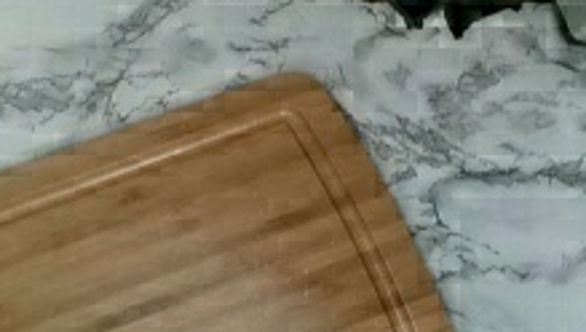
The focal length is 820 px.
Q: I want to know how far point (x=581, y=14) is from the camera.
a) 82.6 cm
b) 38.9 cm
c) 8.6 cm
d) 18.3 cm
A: b
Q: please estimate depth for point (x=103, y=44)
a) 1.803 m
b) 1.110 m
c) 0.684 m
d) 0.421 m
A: d
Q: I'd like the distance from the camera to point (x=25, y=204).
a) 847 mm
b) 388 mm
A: b
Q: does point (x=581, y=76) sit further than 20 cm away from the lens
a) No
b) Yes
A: b
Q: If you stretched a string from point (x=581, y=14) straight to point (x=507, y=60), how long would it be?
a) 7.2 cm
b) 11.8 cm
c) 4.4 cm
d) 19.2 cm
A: c
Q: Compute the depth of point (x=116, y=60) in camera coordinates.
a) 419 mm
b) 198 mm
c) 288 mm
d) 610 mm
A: a
